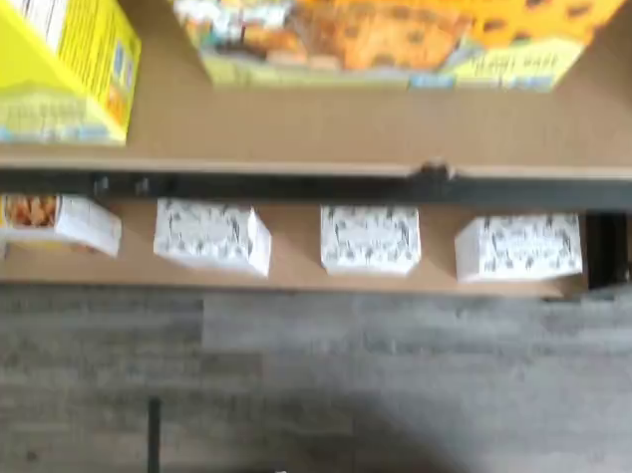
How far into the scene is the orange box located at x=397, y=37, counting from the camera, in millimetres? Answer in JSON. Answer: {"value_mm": 221}
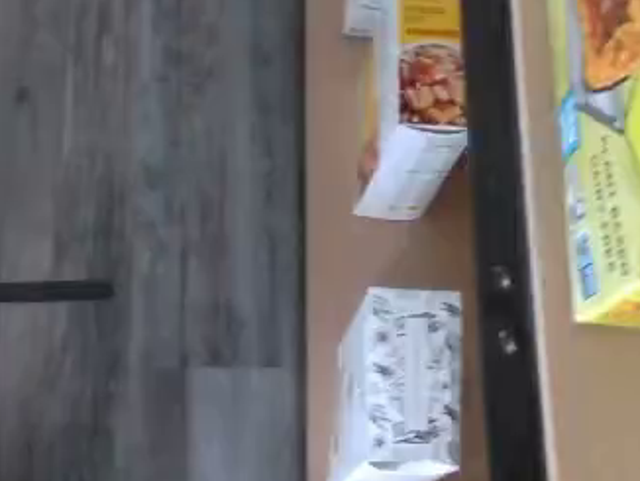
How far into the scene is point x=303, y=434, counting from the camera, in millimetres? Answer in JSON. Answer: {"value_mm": 1043}
